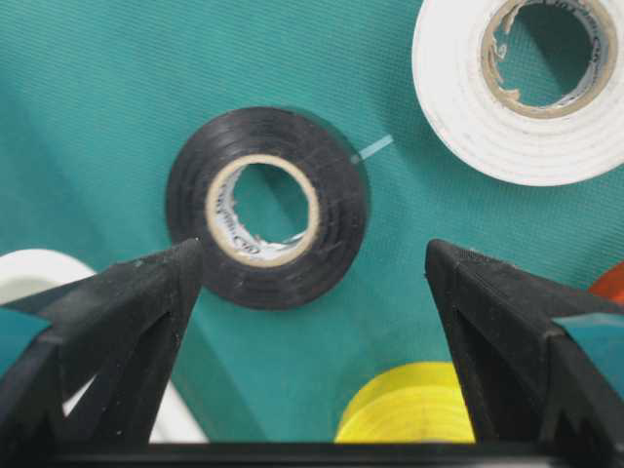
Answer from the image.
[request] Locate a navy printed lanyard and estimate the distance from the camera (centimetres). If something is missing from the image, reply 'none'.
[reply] none
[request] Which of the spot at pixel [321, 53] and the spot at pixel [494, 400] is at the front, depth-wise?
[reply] spot at pixel [494, 400]
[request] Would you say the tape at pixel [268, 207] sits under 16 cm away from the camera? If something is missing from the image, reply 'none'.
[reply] No
